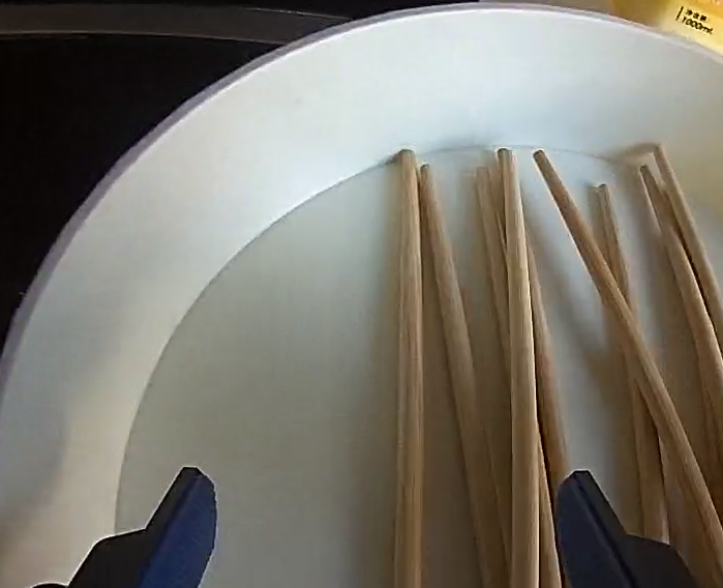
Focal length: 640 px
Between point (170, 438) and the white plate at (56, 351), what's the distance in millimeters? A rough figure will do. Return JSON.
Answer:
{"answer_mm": 49}
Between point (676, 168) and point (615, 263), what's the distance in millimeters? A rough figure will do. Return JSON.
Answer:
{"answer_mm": 51}
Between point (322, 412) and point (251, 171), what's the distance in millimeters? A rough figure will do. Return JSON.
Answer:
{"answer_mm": 72}
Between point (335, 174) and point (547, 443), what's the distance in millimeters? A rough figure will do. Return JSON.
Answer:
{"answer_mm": 108}
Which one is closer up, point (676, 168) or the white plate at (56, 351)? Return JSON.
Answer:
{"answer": "white plate at (56, 351)"}
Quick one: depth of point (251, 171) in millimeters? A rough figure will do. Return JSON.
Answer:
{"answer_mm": 179}
